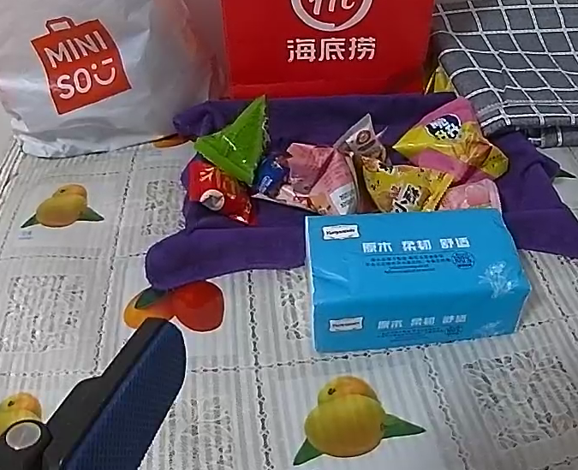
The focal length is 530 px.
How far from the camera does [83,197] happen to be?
20.34 inches

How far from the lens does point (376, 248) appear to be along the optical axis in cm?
37.0

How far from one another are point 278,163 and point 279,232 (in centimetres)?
9.4

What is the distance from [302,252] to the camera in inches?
17.12

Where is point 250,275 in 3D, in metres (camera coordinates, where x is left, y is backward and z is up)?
(0.033, -0.440, -0.034)

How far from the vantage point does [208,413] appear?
1.144ft

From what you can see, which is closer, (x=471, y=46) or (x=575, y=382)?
(x=575, y=382)

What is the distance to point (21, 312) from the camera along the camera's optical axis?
1.355ft

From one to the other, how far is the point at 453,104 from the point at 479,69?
0.074 meters

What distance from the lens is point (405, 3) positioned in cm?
50.6

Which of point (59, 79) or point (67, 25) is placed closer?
point (67, 25)

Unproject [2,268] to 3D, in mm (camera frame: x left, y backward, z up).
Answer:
(274, -449, -38)

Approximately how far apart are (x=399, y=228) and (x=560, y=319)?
0.510 feet

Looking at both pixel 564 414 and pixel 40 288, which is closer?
pixel 564 414

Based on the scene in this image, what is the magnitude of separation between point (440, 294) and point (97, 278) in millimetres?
287

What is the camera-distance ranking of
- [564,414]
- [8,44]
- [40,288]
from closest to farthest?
[564,414]
[40,288]
[8,44]

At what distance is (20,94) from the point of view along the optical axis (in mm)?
506

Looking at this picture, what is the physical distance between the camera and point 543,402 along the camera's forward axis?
32.9 centimetres

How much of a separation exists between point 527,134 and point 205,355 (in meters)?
0.411

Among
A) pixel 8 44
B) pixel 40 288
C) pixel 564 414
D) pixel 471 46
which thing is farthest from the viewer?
pixel 471 46

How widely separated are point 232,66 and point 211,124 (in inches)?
2.74

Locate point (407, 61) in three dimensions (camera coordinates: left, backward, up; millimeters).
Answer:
(-129, -556, 194)

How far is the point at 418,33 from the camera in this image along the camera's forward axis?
0.533 metres
